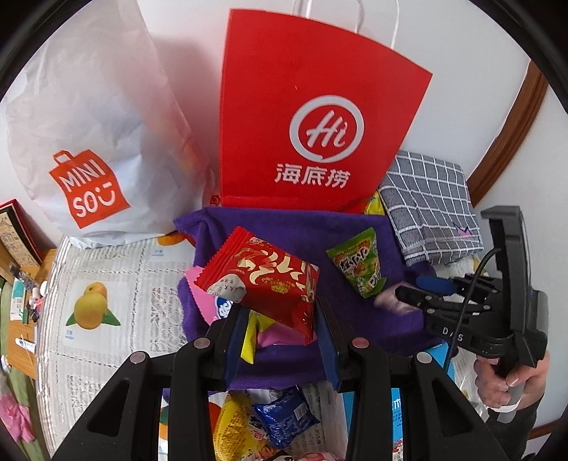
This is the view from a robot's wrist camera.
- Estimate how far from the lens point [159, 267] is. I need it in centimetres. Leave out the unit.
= 24
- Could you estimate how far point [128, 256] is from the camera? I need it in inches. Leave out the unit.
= 9
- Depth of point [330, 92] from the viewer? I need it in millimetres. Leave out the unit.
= 167
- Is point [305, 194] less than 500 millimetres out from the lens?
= yes
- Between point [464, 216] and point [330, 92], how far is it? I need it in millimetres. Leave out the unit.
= 455
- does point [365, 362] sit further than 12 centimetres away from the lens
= no
